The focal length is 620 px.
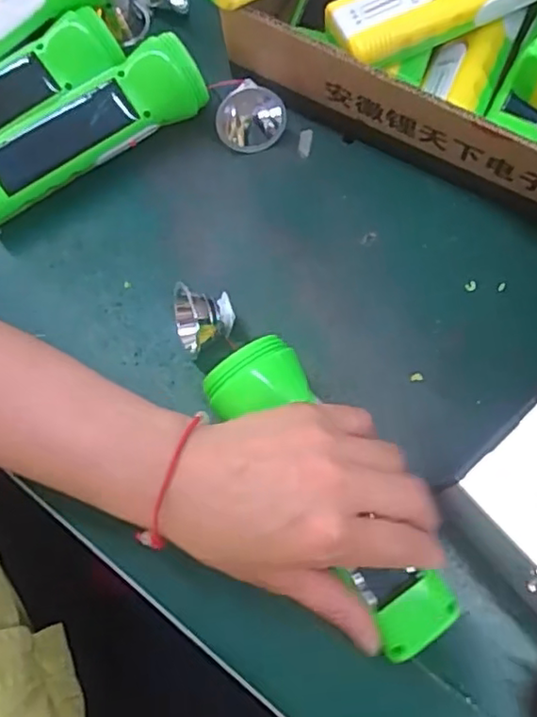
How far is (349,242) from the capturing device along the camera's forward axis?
0.381 meters

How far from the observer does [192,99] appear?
1.284 feet

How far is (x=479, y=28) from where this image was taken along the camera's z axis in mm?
351

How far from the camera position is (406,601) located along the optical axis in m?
0.294

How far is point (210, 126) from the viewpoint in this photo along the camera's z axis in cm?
40.1

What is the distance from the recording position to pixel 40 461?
28.9 centimetres

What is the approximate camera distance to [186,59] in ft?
1.239

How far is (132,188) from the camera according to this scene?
1.331 ft

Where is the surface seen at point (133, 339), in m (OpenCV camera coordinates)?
(-0.079, -0.015, 0.377)

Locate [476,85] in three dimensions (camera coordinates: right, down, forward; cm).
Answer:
(12.6, -16.6, 35.5)

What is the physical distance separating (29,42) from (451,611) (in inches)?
16.01

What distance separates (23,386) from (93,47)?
0.235 metres

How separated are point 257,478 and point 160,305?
0.153 metres

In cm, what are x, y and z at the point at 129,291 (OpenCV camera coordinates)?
(-8.3, -4.5, 38.4)

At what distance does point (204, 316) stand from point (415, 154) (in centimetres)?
16.8

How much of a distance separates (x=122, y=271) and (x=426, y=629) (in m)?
0.261

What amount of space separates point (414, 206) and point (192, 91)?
0.524ft

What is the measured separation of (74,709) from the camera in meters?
0.335
